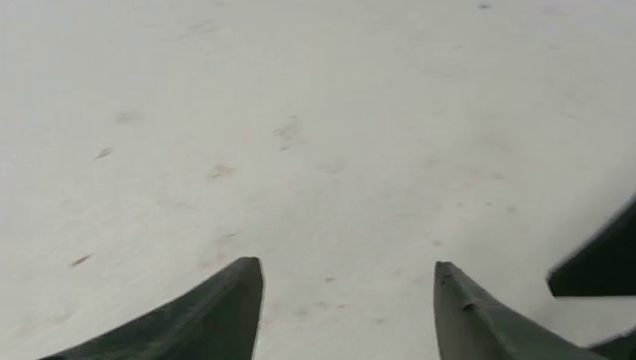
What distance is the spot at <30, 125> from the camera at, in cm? 44.6 cm from the camera.
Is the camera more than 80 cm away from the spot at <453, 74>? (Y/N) N
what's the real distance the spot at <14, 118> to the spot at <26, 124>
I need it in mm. Roughly 12 mm.
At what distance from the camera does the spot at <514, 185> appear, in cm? 44.5 cm, roughly.
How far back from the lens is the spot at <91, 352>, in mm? The depth is 82 mm.
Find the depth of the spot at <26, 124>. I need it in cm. The depth is 44.6 cm.
